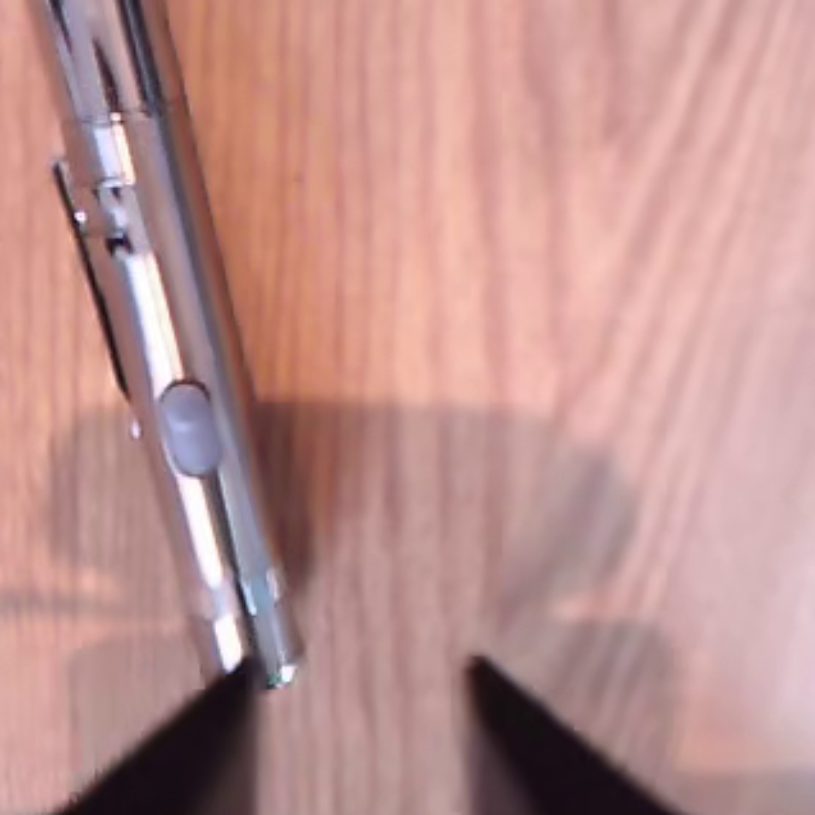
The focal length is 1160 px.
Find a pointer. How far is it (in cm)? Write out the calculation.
Position in the image: (155, 301)
Edge pixels: (103, 331), (231, 303)
Span in the image = √((231 − 103)² + (331 − 303)²) = 131 px
Actual span ≈ 1.9 cm
Distance = focal length × actual span ÷ span in the image = 1160 × 1.9 ÷ 131 = 16.8 cm
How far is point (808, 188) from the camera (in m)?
0.197
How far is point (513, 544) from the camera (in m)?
0.204
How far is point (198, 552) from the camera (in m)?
0.174
